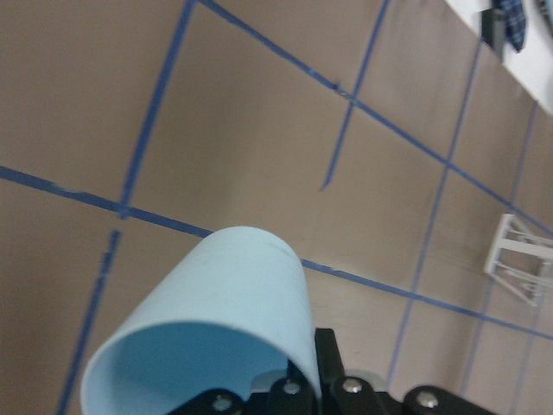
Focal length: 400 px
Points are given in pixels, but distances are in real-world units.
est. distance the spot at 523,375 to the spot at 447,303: 41.9 centimeters
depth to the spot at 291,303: 15.1 centimeters
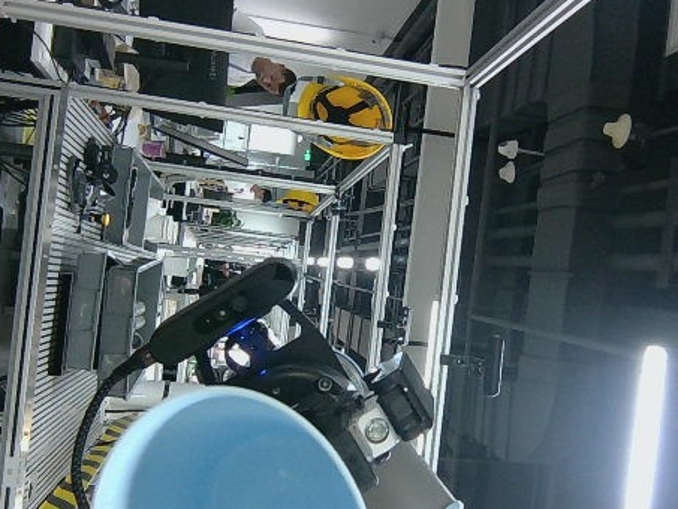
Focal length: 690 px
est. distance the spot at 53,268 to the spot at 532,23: 143.0 centimeters
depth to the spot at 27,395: 180.7 centimeters
